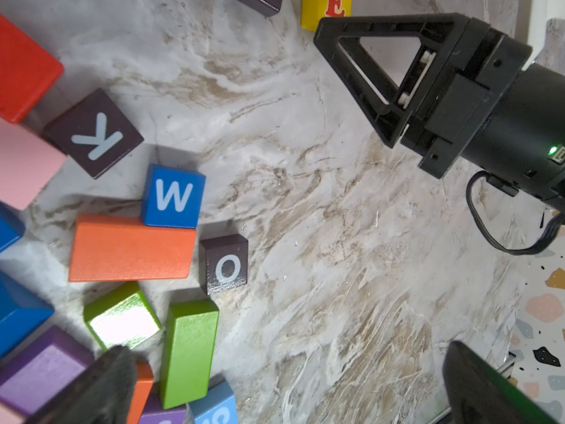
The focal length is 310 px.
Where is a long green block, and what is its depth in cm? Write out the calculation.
Pixel: (191, 323)
Edges: (163, 351), (212, 358)
Apparent size = √((212 - 163)² + (358 - 351)²) = 49 px
True size ≈ 3.1 cm
Distance from the camera = focal length × true size / apparent size = 310 × 3.1 / 49 = 19.6 cm
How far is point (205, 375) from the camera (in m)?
0.207
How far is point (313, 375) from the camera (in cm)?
29.3
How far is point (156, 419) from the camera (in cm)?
19.3
